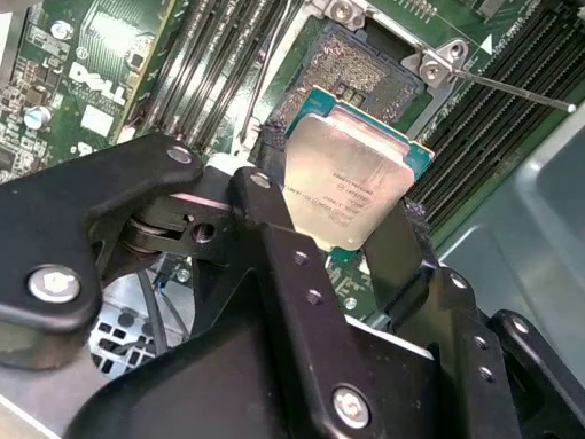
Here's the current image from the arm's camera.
* **measured depth of the cpu at x=350, y=182:** 15 centimetres
* **the open motherboard socket at x=369, y=68 depth estimate:** 20 centimetres
* **point x=13, y=38 camera distance:** 19 centimetres
* **the open motherboard socket at x=369, y=68 → the cpu at x=350, y=182 length:** 8 centimetres
